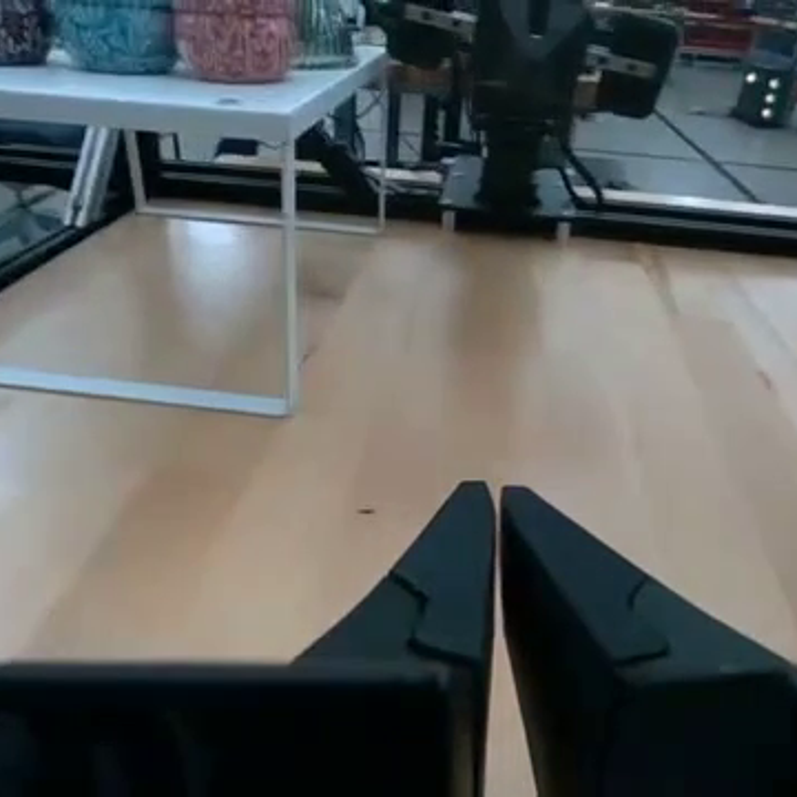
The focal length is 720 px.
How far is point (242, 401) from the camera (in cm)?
38.6
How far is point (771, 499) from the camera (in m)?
0.346
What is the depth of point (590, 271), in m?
0.597
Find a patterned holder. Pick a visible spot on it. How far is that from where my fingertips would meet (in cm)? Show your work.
Where the fingertips would meet: at (502, 518), depth ≈ 10.9 cm
Patterned holder: at (237, 47), depth ≈ 35.2 cm
Forward = object depth - fingertip depth = 35.2 - 10.9 = 24.3 cm
Right of the fingertips ≈ -10.7 cm
Down from the fingertips ≈ -19.0 cm
Total distance = sqrt(forward^2 + right^2 + down^2) = sqrt(24.3^2 + (-10.7)^2 + (-19.0)^2) = 32.6 cm
